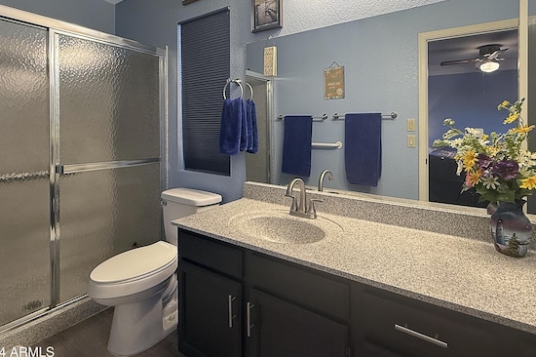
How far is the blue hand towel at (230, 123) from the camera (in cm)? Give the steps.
Edge pixels: (232, 99), (228, 155)
Physical size ~ 36.0 cm
Size in the image = sqrt((232 - 228)**2 + (155 - 99)**2) = 56 px
Focal length ~ 290 px
Depth = focal length * physical size / size in the image = 290 * 36.0 / 56 = 186.4 cm
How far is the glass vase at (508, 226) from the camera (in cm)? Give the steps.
Edge pixels: (511, 202), (511, 256)
Physical size ~ 18.7 cm
Size in the image = 256 - 202 = 54 px
Depth = focal length * physical size / size in the image = 290 * 18.7 / 54 = 100.4 cm
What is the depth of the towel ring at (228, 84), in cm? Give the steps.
Edge pixels: (227, 78), (227, 99)
Physical size ~ 13.8 cm
Size in the image = 99 - 78 = 21 px
Depth = focal length * physical size / size in the image = 290 * 13.8 / 21 = 190.6 cm
